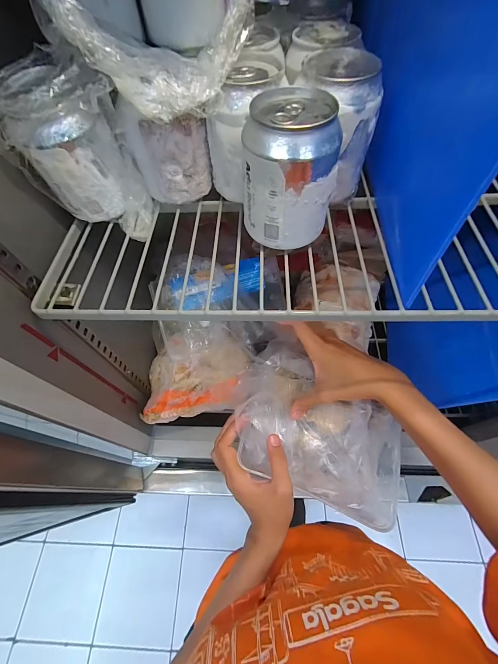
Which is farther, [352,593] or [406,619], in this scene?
[352,593]

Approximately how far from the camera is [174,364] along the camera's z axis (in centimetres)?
43.1

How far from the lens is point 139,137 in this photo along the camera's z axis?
22.1cm

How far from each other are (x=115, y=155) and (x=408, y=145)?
23.5cm

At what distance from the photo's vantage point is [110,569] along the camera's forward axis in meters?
1.155

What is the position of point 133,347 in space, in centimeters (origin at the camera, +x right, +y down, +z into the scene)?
(-18.5, 2.6, 46.1)

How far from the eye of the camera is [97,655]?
104.0cm

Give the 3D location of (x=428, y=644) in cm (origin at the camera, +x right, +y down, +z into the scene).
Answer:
(12.1, 21.1, 19.4)

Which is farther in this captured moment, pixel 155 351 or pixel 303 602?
pixel 155 351

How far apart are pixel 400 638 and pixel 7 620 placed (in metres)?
1.569

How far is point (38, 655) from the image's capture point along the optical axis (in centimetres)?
106.8

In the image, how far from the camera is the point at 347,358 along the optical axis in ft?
1.091

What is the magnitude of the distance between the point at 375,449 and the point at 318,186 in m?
0.349

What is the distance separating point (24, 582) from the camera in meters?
1.124

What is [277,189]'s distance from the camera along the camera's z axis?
18.8 centimetres

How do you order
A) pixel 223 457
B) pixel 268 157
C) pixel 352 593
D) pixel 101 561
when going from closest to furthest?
pixel 268 157, pixel 352 593, pixel 223 457, pixel 101 561

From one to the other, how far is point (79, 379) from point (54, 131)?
0.221m

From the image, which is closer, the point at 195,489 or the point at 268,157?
the point at 268,157

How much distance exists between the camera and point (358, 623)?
216 millimetres

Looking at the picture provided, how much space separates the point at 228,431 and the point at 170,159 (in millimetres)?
294

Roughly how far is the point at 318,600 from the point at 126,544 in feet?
4.283

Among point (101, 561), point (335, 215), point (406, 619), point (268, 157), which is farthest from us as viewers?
point (101, 561)

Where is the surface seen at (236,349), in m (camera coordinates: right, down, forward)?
(-0.018, 0.027, 0.437)
